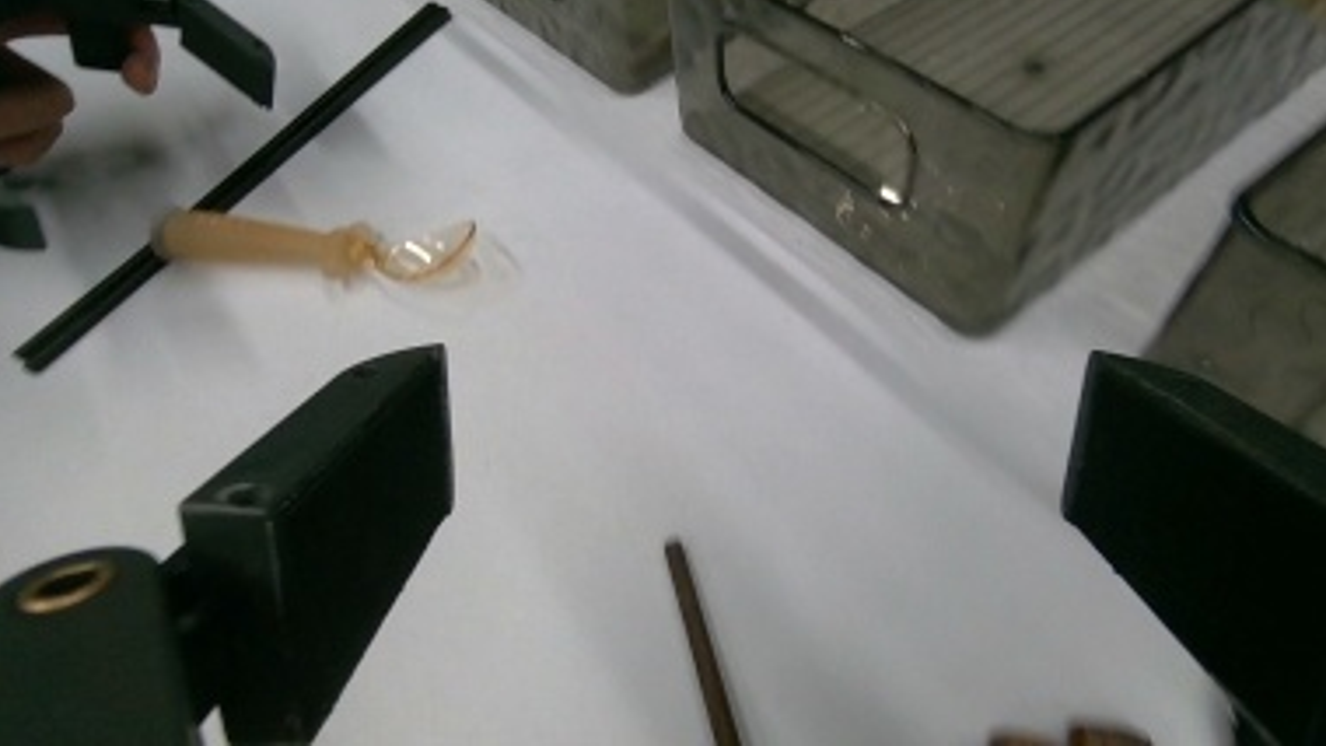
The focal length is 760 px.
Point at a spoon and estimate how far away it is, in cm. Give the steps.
Location: (201, 236)
Edges: (155, 241), (470, 253)
Apparent span = √((470 − 155)² + (253 − 241)²) = 315 px
Actual span ≈ 11.7 cm
Distance = focal length × actual span ÷ apparent span = 760 × 11.7 ÷ 315 = 28.2 cm
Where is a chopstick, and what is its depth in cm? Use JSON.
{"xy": [138, 267], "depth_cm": 28.7}
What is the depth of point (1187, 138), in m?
0.234
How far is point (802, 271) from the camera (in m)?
0.254
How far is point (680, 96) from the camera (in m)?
0.289
